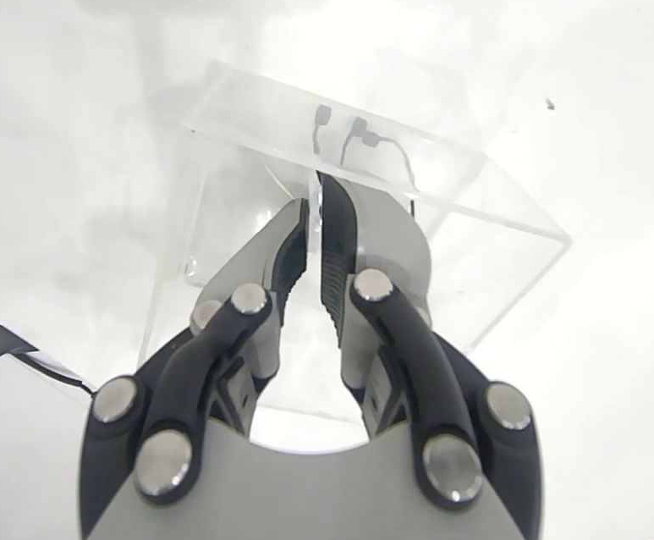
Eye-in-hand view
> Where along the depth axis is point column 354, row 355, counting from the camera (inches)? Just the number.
3.6
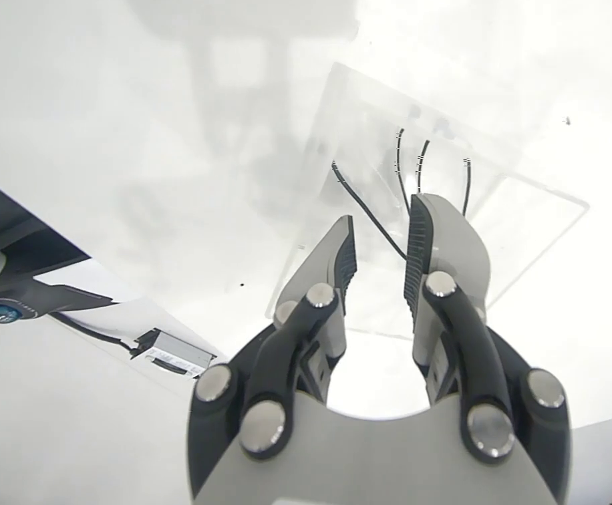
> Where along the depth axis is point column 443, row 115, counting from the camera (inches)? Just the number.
4.3
